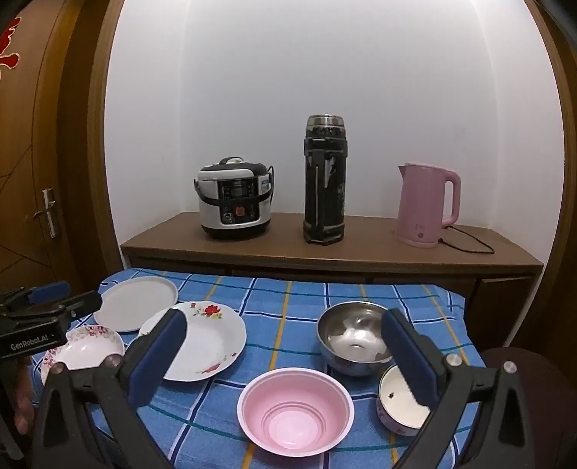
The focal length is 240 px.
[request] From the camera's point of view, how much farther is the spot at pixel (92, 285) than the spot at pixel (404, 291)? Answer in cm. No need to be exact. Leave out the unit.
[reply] 9
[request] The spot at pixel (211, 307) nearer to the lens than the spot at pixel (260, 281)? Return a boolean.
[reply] True
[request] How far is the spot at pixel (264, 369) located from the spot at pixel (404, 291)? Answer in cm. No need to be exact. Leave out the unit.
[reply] 34
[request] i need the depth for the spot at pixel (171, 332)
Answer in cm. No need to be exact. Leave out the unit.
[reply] 8
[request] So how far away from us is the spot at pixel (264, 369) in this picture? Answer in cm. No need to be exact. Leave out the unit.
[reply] 28
